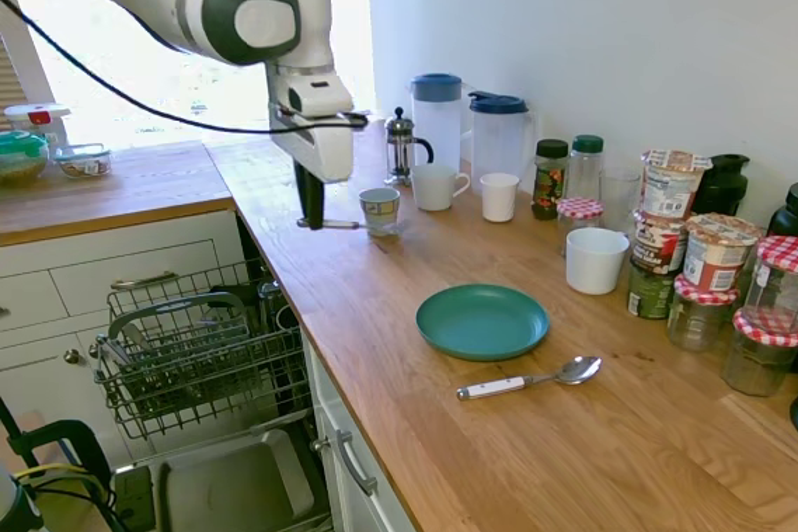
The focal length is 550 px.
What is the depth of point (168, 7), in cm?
57.0
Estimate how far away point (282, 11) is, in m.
0.58
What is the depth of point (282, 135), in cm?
74.6
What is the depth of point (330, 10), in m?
0.64
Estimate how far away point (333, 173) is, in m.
0.66
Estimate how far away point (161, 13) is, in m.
0.58
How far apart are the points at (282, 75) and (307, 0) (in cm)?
8.5
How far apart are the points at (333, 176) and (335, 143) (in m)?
0.04
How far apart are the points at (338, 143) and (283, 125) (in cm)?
13.0
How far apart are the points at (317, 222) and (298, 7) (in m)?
0.28
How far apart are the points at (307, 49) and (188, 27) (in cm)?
12.8
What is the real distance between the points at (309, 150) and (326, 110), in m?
0.07
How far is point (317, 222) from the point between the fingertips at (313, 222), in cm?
1.3
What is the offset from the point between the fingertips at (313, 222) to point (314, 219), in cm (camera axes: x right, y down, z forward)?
0.6, -0.1, -1.6
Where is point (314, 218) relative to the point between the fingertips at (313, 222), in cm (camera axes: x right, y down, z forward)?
0.6, -0.3, -1.7
